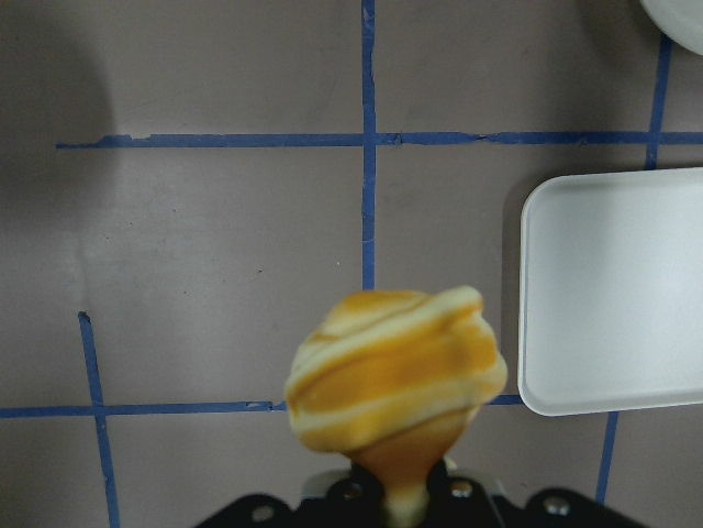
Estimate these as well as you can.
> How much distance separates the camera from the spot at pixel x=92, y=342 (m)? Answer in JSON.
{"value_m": 0.450}
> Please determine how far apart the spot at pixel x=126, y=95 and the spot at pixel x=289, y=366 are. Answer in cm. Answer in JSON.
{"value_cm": 26.2}
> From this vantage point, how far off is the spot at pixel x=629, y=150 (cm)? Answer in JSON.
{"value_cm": 42.5}
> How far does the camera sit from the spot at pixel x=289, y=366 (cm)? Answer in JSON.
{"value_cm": 46.3}
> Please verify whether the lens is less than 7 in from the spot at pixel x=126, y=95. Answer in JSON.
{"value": false}
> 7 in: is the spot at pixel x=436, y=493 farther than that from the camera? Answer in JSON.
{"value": false}
